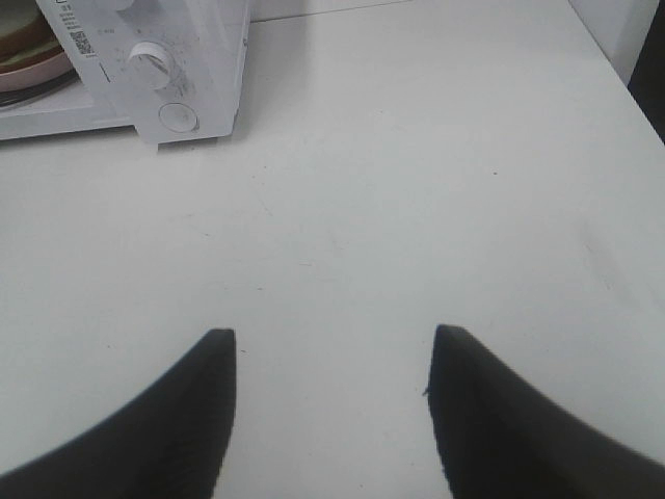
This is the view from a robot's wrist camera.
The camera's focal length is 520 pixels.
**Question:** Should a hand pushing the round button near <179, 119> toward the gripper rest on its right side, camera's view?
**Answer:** no

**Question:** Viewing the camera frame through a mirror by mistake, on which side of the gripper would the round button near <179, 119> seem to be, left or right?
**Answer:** right

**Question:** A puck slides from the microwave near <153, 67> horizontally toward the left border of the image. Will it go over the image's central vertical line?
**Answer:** no

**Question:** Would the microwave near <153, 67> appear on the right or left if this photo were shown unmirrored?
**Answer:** left

